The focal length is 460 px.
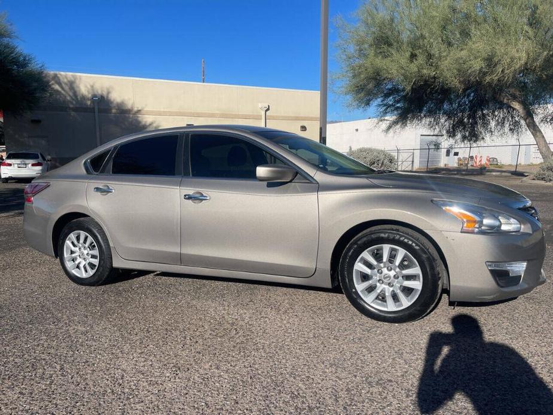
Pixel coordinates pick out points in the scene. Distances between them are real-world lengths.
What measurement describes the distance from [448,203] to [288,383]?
72.6 inches

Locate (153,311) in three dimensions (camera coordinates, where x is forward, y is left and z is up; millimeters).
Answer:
(4098, 1093, -921)

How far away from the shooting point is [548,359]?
3084mm

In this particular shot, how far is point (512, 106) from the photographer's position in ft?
65.6

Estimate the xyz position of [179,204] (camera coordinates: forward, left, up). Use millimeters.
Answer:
(4402, 930, 31)

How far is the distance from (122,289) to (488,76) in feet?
54.7

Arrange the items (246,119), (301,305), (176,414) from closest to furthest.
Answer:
1. (176,414)
2. (301,305)
3. (246,119)

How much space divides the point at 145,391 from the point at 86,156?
125 inches

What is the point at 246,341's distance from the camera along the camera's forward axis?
136 inches

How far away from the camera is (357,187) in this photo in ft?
12.7

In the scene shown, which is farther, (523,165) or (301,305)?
(523,165)

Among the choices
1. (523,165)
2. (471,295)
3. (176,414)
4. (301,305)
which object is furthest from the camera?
(523,165)

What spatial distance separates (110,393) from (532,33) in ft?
60.7

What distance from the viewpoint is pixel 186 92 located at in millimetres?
32375

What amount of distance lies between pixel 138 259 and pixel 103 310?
2.15ft

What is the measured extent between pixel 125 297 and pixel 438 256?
2.92 m

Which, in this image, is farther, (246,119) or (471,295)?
(246,119)

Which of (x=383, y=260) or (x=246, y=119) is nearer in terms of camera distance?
(x=383, y=260)

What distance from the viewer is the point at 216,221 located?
4.24 m

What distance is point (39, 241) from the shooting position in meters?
5.12

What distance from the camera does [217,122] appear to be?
1241 inches

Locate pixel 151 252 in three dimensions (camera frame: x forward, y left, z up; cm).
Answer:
(454, 123, -44)

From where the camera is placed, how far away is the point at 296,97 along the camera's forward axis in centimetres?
3547
